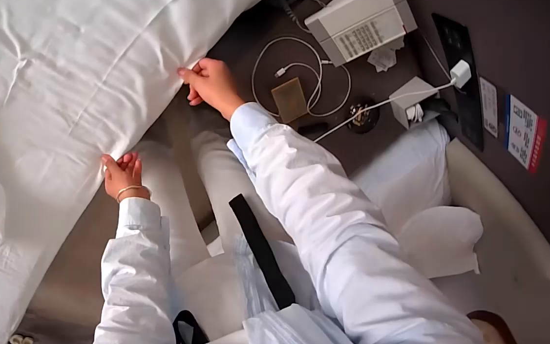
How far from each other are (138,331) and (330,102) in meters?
0.58

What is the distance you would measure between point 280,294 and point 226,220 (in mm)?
196

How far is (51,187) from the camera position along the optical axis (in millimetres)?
453

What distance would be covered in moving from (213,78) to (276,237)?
0.27 metres

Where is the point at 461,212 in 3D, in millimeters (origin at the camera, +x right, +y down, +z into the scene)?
(819, 148, 1101)

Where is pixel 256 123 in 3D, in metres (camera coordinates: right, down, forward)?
(-0.023, -0.064, 0.392)

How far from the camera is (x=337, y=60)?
57.0cm

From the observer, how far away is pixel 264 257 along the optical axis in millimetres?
482

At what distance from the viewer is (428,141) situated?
84.8 cm

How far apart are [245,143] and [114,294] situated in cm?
26.6

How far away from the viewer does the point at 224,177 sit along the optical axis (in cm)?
61.5

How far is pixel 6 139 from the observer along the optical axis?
36.1cm

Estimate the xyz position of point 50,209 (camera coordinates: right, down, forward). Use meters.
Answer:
(-0.456, 0.072, 0.485)

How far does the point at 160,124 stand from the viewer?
830 millimetres

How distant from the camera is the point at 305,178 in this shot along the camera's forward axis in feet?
1.13

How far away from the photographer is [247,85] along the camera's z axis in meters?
0.58

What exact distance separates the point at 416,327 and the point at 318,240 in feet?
0.47
